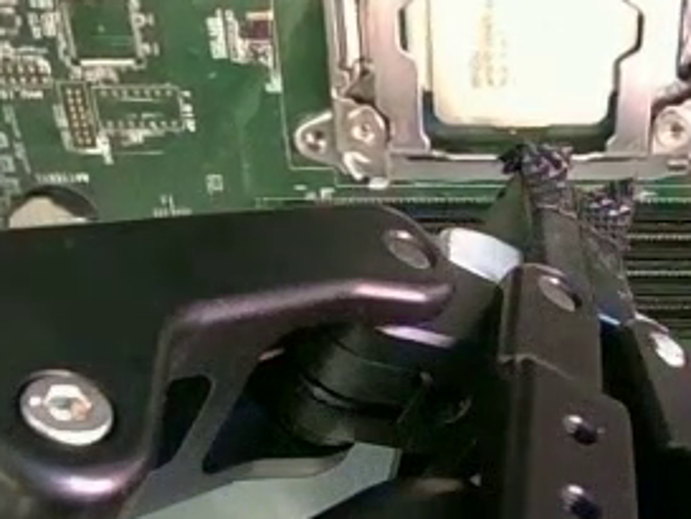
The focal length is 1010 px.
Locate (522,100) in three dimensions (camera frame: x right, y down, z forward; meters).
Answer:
(0.039, -0.035, 0.217)

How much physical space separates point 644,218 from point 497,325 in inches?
5.34

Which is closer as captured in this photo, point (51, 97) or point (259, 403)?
point (259, 403)

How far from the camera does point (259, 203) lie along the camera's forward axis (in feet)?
0.814

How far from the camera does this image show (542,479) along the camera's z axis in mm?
81

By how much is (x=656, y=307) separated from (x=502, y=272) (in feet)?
0.432

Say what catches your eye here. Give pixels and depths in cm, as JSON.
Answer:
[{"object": "green board", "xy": [94, 21], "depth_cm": 23.1}, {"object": "socket", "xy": [408, 74], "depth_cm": 21.9}, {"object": "cpu", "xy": [522, 31], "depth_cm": 20.9}]

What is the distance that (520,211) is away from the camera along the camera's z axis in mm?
148

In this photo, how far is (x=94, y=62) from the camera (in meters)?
0.236

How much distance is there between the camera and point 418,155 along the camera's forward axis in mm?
231

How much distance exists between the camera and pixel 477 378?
108 mm

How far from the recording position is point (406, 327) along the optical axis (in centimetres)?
10.9

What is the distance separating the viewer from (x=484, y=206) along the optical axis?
24.0 cm

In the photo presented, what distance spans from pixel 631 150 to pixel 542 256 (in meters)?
0.098

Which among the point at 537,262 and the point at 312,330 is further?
the point at 537,262

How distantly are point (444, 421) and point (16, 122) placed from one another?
0.168 m

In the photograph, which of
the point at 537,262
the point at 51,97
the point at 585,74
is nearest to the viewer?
the point at 537,262

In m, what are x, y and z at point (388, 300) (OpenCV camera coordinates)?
(0.005, 0.004, 0.107)
